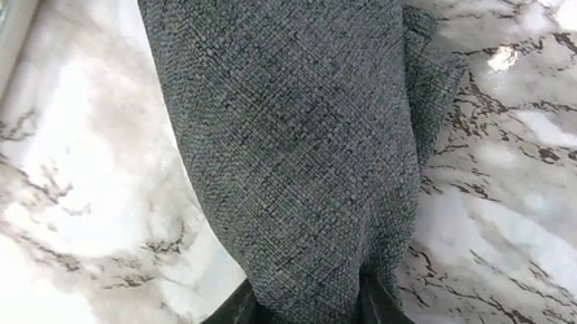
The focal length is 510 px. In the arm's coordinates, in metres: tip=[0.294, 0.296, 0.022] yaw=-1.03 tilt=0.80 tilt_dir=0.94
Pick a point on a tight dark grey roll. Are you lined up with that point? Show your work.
Tight dark grey roll: at (310, 88)
Going straight down, the gripper lands at: (328, 278)
Error right in the image: about 0.014 m, ignoring height (the point only appears left of the landing spot because of the viewpoint)
Error up in the image: about 0.053 m
Image right, in the arm's axes = (cos(yaw), sin(yaw)) = (cos(-1.03), sin(-1.03)) = (0.515, -0.857)
Image up, in the arm's axes = (-sin(yaw), cos(yaw)) = (0.857, 0.515)
Move = error right * image right + error up * image up = 0.014 * (0.515, -0.857) + 0.053 * (0.857, 0.515) = (0.053, 0.015) m
New position = tip + move = (0.294, 0.296) + (0.053, 0.015) = (0.347, 0.311) m
Length of the move = sqrt(0.053^2 + 0.015^2) = 0.055 m
Lined up (within 0.02 m)? 0.055 >= 0.02, so no
